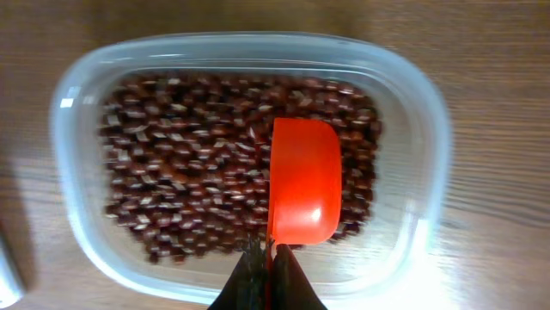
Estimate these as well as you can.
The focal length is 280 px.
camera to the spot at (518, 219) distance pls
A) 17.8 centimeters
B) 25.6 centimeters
A
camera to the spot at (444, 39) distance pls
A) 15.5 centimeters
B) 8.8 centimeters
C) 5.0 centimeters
A
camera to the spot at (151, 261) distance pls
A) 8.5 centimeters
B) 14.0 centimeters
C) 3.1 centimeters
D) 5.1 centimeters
B
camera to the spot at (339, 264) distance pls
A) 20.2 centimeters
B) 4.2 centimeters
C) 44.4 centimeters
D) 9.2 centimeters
A
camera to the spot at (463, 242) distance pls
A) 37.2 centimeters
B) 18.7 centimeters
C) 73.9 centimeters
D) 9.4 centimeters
B
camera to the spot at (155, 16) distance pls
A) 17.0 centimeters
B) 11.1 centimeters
A
